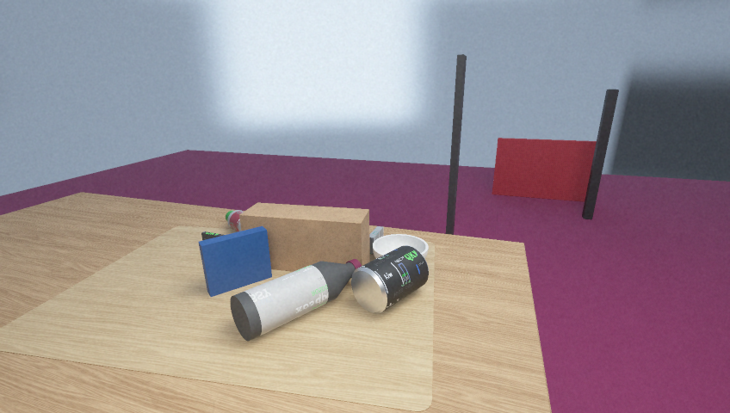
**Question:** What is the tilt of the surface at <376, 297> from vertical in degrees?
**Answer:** 0

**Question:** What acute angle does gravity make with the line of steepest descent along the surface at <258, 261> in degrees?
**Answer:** 0

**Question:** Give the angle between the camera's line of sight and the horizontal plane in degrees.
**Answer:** 20

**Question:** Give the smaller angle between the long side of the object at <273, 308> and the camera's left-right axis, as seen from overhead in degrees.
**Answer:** 42

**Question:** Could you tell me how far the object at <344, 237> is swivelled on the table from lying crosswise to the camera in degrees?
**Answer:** 12

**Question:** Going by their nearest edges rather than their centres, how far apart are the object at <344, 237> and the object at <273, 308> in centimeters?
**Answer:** 1

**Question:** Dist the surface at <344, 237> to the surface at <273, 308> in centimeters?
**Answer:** 18

